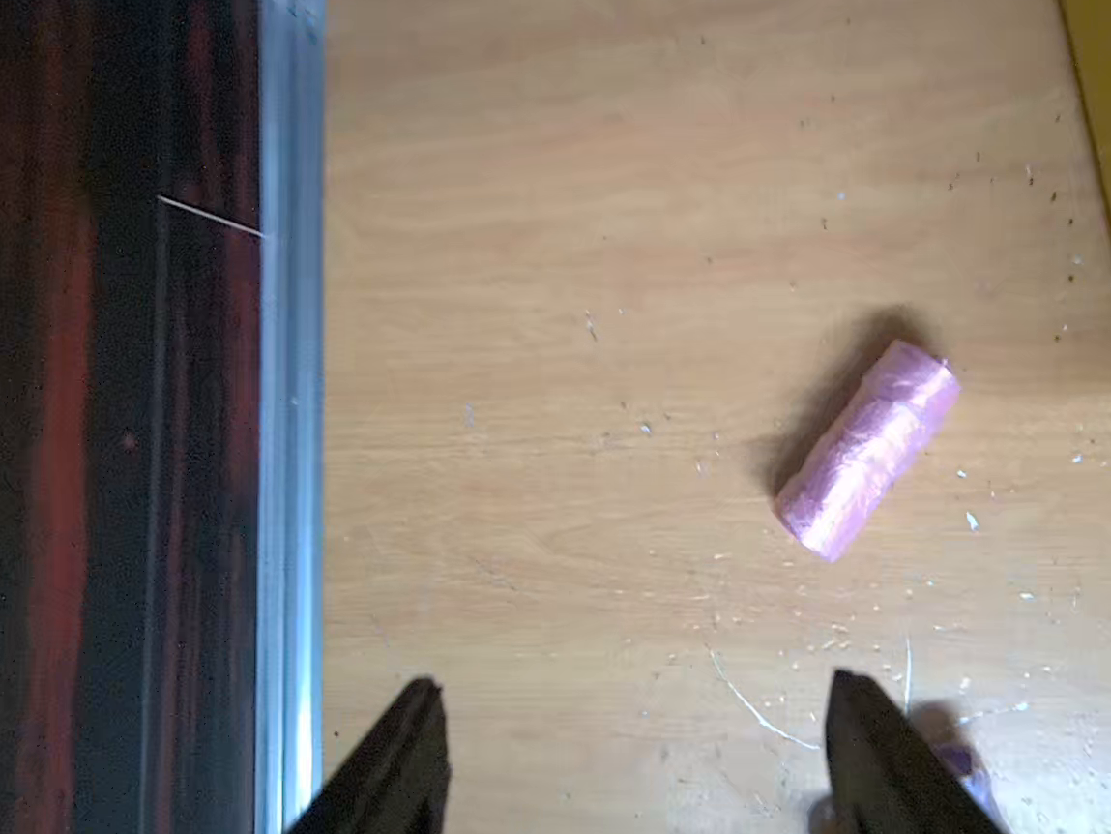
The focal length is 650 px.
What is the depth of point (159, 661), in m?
0.37
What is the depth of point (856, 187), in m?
0.34
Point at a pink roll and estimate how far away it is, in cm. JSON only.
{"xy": [890, 422], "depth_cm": 28.9}
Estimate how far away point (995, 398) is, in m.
0.32
